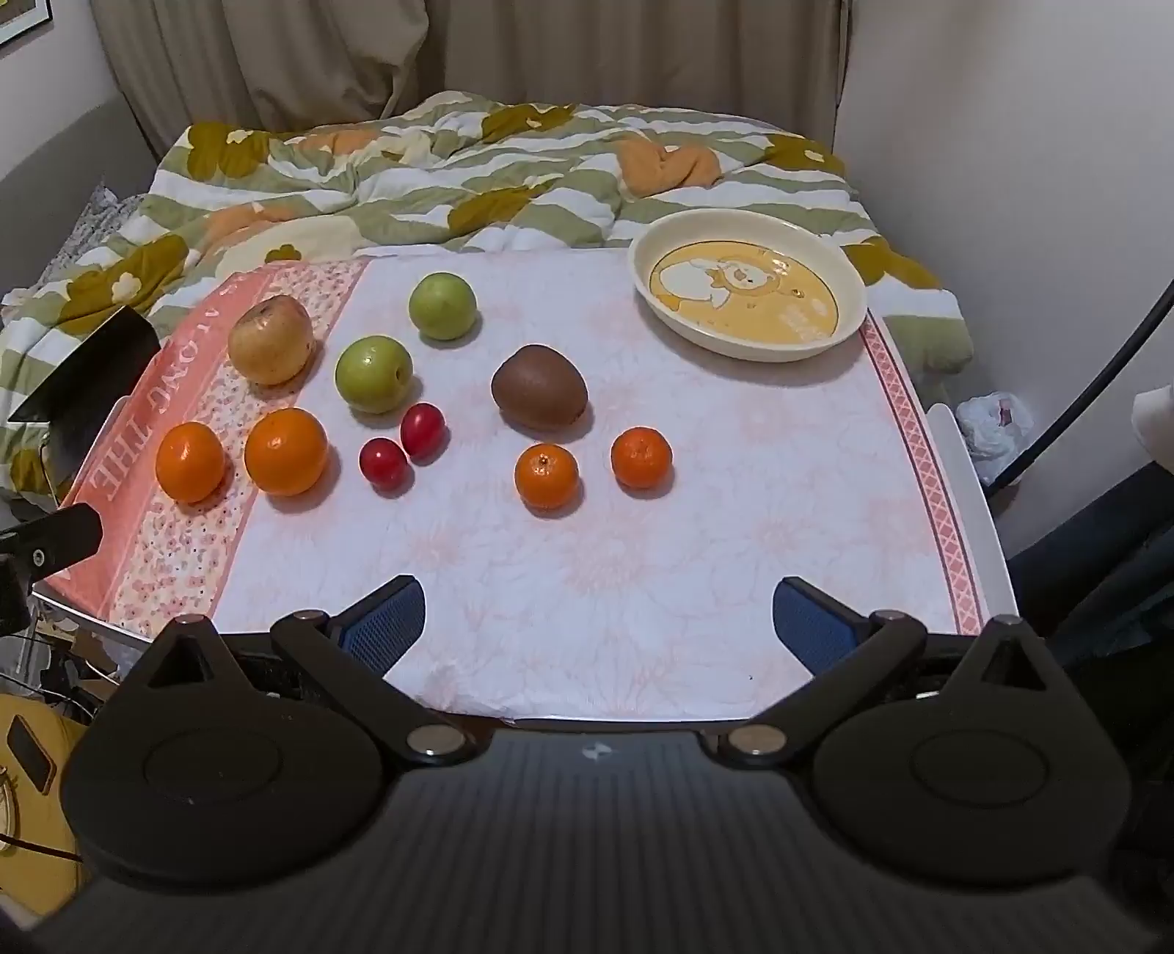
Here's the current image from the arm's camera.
If a spotlight crossed the photo starting at the left edge, would it light the apple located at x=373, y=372 after or before lighting the centre? Answer: Before.
Measuring x from the photo's centre, increasing to the right, is the apple's horizontal error negative or positive? Answer: Negative.
